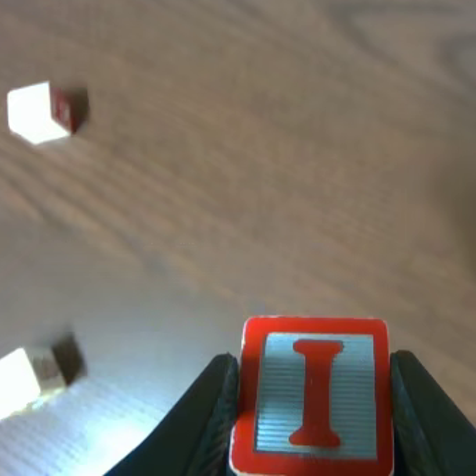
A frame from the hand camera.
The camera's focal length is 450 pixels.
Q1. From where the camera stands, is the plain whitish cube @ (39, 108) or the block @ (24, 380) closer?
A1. the block

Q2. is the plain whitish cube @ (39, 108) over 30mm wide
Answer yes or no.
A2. yes

